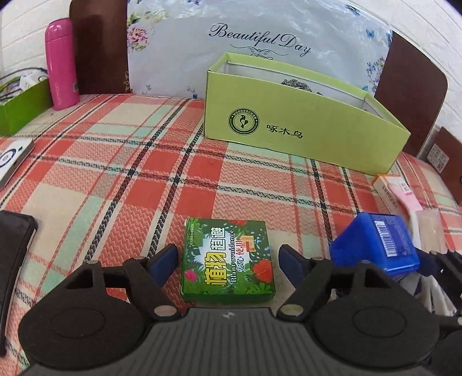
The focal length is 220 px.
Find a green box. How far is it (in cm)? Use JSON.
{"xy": [227, 257], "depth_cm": 13.5}
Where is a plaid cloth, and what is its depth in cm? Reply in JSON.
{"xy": [114, 175], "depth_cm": 20.2}
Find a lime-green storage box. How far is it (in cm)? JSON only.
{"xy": [339, 124], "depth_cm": 22.1}
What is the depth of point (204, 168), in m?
0.226
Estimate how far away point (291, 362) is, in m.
0.039
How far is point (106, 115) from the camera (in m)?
0.287
